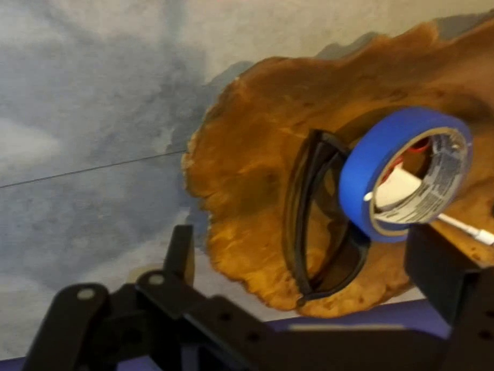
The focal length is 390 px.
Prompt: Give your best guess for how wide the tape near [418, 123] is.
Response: Around 9.6 centimeters, I'd say.

